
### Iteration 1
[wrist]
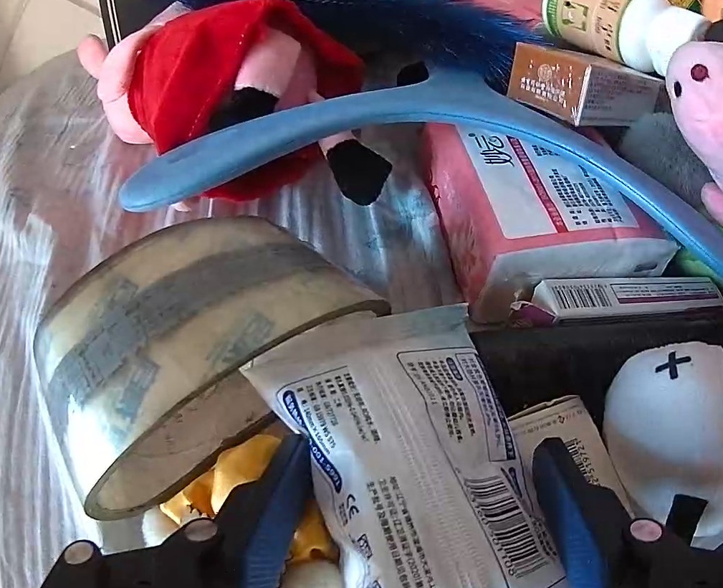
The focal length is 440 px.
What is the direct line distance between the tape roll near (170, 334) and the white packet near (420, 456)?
about 6.3 centimetres

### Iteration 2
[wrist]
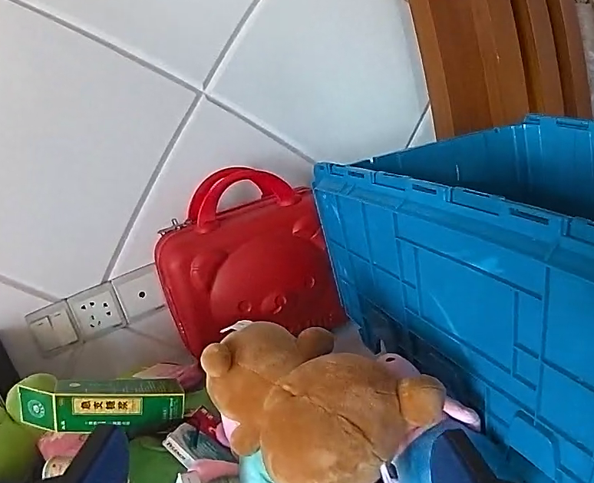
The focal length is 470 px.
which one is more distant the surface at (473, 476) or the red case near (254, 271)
the red case near (254, 271)
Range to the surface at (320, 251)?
about 70.8 centimetres
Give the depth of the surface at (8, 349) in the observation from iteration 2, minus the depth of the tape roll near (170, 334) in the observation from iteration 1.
59.1 centimetres
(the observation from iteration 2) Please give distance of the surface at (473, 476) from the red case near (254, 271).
about 59.7 centimetres
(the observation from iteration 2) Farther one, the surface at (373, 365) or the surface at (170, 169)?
the surface at (170, 169)
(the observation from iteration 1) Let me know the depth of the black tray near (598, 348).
about 13.2 centimetres
